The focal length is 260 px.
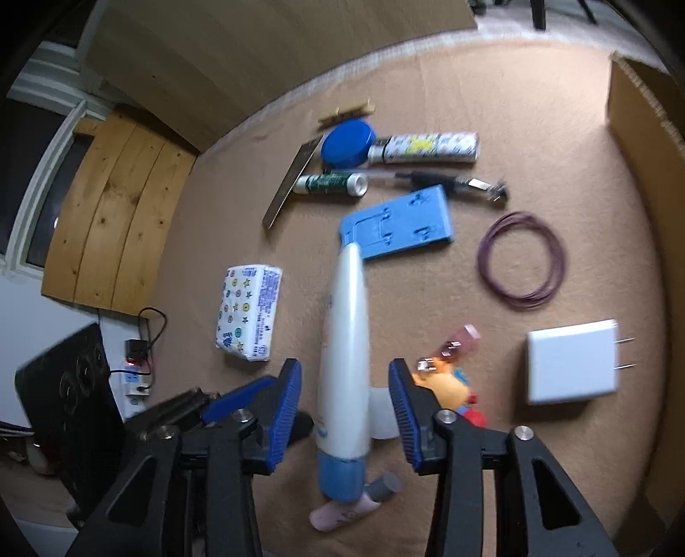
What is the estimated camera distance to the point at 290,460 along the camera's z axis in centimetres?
18.1

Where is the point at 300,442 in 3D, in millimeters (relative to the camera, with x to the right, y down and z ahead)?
(-33, 112, 179)

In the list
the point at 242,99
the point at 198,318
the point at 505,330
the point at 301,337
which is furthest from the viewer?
the point at 242,99

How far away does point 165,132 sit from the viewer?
1.358 ft

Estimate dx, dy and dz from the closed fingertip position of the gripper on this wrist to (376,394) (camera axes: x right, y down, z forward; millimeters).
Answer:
(16, 16, 6)

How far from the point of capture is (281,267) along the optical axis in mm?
223

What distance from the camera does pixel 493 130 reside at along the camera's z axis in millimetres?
139

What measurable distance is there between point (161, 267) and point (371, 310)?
46.8cm

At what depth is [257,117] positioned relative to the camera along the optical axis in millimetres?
342

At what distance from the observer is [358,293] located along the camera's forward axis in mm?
141

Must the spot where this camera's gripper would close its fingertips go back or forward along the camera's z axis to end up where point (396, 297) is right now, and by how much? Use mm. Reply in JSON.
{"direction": "forward", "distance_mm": 32}

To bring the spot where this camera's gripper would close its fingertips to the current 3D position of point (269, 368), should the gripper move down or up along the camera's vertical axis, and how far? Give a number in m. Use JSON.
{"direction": "down", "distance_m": 0.023}

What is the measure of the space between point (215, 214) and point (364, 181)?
24.3 centimetres

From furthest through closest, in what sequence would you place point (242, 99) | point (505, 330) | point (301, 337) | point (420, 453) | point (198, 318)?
point (242, 99)
point (198, 318)
point (301, 337)
point (505, 330)
point (420, 453)

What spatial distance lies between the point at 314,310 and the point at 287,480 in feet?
0.477

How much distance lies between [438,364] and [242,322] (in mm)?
145

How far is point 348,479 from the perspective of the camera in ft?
0.380

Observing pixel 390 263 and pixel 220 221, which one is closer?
pixel 390 263

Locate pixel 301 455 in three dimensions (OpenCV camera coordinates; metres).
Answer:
(-0.033, 0.122, 0.176)

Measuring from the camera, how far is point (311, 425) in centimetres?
13.7

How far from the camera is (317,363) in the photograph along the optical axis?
184 mm

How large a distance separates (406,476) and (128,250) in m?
0.569

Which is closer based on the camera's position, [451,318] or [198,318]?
[451,318]

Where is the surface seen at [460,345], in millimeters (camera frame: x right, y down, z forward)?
(63, 26, 133)

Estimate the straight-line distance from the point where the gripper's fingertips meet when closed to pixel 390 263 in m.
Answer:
0.075

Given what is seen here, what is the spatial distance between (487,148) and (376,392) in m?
0.174

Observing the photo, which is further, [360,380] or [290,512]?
[290,512]
